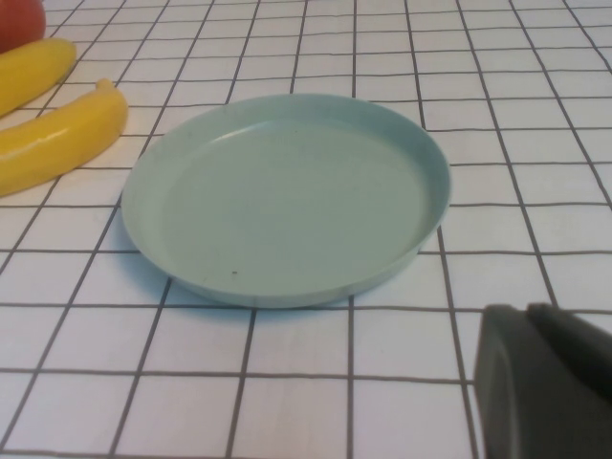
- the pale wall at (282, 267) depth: can't see any pale wall
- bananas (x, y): (58, 133)
